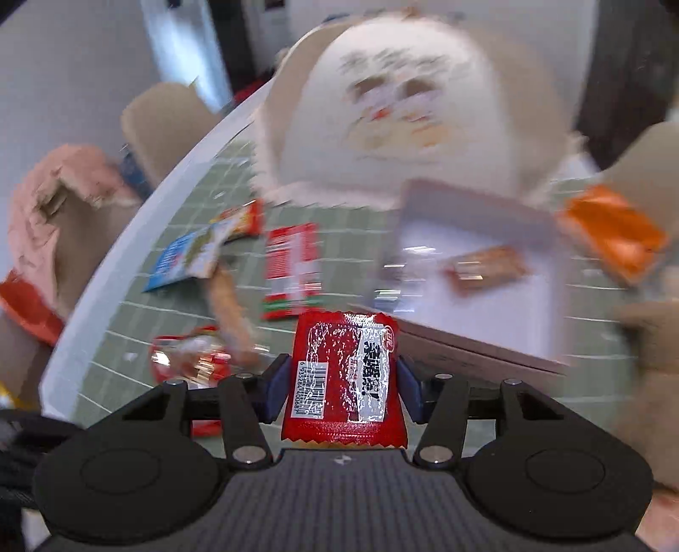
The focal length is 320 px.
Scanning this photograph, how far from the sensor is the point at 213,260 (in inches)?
13.08

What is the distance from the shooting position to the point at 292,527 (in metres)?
0.038

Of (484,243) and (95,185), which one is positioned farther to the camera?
(95,185)

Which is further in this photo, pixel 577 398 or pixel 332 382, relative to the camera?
pixel 577 398

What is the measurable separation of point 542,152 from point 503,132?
0.216 m

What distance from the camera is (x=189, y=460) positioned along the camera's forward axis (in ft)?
0.164

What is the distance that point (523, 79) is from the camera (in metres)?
0.449

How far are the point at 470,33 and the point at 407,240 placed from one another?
0.457 m

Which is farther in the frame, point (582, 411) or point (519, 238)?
point (519, 238)

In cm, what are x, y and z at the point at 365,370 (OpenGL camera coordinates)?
(0.8, -3.4, -12.5)

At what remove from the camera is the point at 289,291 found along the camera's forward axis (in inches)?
14.00

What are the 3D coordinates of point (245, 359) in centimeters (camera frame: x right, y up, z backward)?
(-9.6, -7.0, -29.0)

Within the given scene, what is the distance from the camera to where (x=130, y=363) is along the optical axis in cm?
31.3

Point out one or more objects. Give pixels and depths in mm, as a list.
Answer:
- orange packet (611,238): 318 mm
- big white plush toy (403,106): 386 mm
- blue packet (178,259): 373 mm
- red snack packet (340,370): 126 mm
- small brown snack (484,266): 334 mm
- shallow cardboard box (467,348): 252 mm

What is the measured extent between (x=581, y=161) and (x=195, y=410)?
2.554 feet

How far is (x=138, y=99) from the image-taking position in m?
0.750

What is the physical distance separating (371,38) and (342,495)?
1.733 ft

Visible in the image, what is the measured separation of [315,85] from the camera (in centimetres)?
39.8
